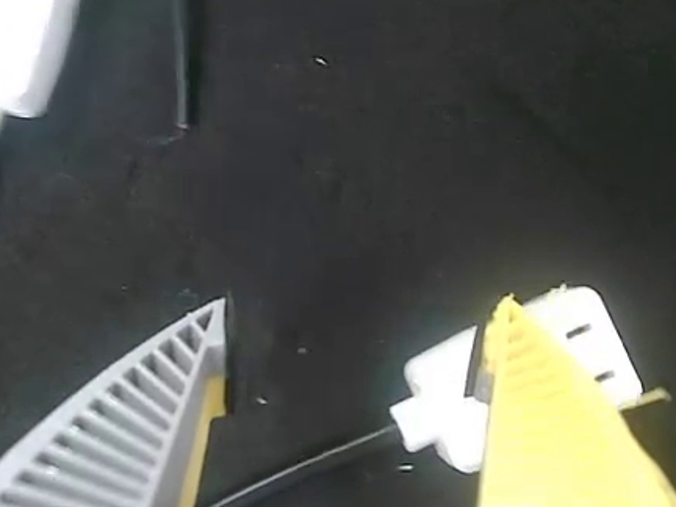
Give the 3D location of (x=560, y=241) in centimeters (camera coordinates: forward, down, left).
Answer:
(19.3, -0.3, -5.9)

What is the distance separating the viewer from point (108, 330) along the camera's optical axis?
0.176 metres

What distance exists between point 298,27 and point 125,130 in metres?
0.055

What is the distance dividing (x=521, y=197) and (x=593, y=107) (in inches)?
1.34

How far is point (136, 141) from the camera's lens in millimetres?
183

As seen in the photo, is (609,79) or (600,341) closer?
(600,341)

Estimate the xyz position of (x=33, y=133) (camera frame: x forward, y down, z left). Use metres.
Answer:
(0.180, -0.031, 0.079)

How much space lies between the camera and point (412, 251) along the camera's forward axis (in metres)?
0.188

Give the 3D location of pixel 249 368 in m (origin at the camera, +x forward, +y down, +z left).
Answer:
(0.179, 0.029, 0.022)

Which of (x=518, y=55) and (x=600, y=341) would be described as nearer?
(x=600, y=341)

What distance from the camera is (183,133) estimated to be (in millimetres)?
185

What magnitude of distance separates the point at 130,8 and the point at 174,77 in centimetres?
2.3

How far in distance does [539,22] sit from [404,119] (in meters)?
0.049

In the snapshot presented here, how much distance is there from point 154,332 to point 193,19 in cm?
8.5

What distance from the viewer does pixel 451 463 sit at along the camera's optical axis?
16.8 cm

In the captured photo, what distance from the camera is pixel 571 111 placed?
0.199 metres

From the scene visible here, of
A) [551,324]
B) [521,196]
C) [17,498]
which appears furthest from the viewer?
[521,196]

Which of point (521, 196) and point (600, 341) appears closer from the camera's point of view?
point (600, 341)

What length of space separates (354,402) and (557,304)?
0.180 ft

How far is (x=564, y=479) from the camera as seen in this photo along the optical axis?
8.4 cm

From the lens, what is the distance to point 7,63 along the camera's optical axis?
164 mm

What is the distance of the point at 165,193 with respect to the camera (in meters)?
0.182

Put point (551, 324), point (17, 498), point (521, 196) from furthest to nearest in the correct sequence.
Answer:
point (521, 196) → point (551, 324) → point (17, 498)
